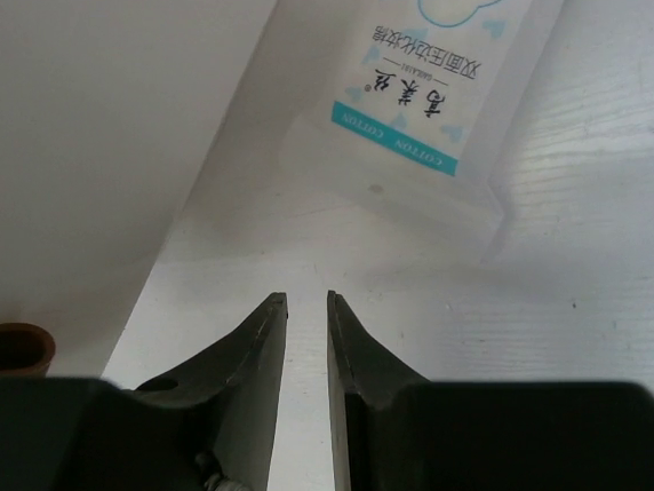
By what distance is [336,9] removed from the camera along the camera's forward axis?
0.230 m

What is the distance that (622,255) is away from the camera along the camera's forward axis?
0.590 feet

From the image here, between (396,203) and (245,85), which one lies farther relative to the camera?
(245,85)

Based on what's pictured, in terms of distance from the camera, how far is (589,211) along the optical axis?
18.4 cm

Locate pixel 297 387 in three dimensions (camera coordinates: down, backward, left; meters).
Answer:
(0.087, -0.273, 0.018)

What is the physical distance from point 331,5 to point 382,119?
0.287 feet

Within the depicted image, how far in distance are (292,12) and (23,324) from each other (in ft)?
0.720

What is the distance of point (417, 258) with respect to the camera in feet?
0.735

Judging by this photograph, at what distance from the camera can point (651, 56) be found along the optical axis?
0.168 m

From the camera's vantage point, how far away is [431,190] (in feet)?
0.625

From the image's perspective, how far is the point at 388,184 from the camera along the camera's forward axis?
202 mm

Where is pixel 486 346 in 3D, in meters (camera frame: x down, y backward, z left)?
(0.048, -0.212, -0.076)

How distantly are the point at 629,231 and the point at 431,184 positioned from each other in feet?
0.264

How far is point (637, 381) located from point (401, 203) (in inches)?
4.81

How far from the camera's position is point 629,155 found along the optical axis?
0.175m

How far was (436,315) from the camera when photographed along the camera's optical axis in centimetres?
22.3

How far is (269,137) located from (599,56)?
0.165 m

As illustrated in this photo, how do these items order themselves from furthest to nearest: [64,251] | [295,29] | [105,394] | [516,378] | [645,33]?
[295,29], [516,378], [645,33], [64,251], [105,394]

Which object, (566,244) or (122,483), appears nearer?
(122,483)

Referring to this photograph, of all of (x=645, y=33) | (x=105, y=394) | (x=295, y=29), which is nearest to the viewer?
(x=105, y=394)

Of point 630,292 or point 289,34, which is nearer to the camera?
point 630,292

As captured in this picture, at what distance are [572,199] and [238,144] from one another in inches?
7.23

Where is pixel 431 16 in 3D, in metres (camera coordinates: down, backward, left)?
(-0.085, -0.168, -0.039)
